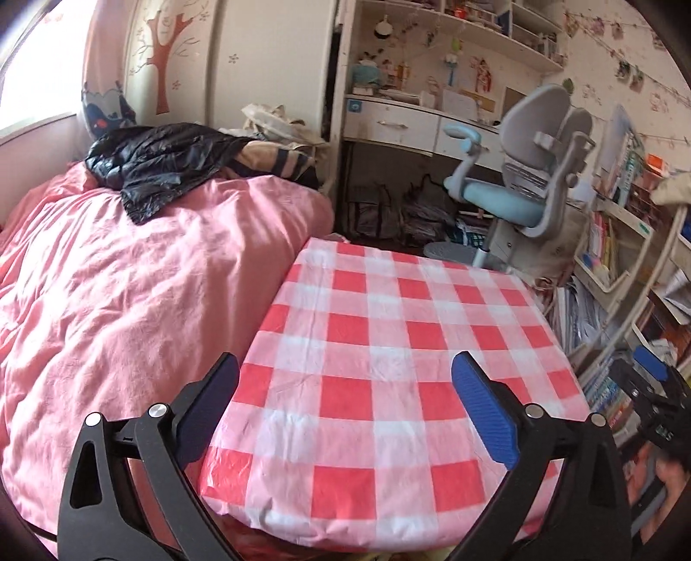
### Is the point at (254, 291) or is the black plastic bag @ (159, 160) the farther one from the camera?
The black plastic bag @ (159, 160)

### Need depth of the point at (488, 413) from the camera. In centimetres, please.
About 7.6 centimetres

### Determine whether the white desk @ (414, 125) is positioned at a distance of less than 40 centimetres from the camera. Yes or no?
No

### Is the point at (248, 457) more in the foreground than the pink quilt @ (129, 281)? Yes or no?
Yes

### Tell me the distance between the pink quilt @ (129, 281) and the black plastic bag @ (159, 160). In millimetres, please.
About 504 millimetres

